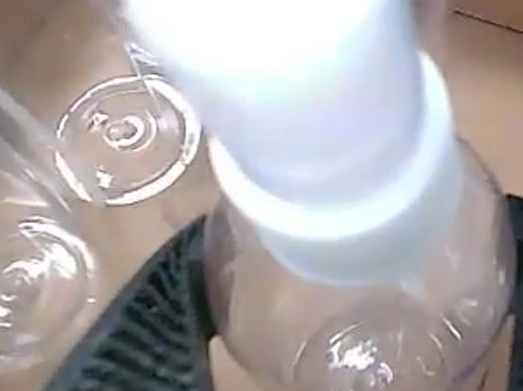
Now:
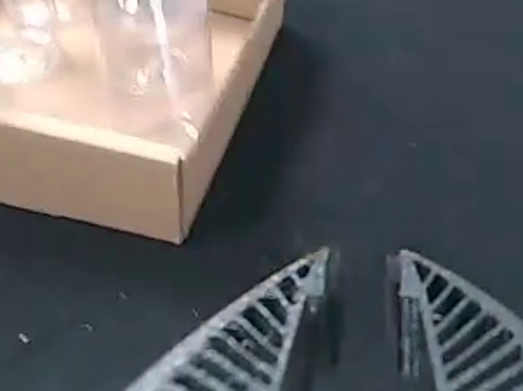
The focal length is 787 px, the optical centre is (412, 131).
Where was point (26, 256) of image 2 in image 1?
out of view
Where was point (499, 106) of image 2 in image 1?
out of view
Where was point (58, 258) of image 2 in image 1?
out of view
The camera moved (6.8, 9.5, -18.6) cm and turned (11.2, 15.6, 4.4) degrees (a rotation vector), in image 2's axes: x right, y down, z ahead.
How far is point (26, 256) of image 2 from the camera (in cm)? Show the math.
In image 1: out of view, so can't triangulate
Depth ~ 29.2 cm
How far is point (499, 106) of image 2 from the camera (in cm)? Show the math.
In image 1: out of view, so can't triangulate
Depth ~ 37.0 cm
